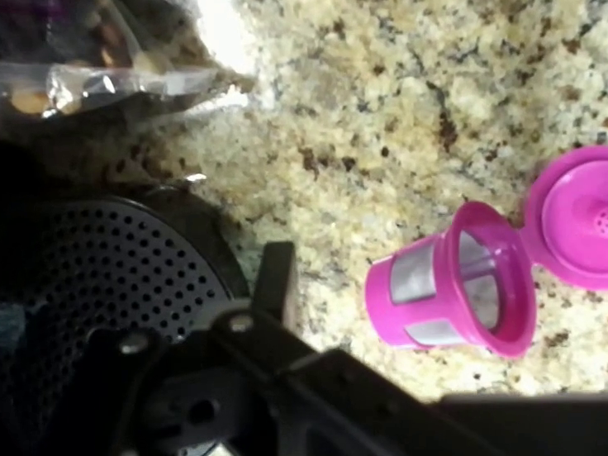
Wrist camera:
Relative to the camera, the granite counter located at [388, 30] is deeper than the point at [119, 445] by fourteen centimetres.
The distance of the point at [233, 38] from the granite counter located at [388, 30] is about six centimetres.
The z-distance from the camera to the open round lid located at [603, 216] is twenty centimetres.
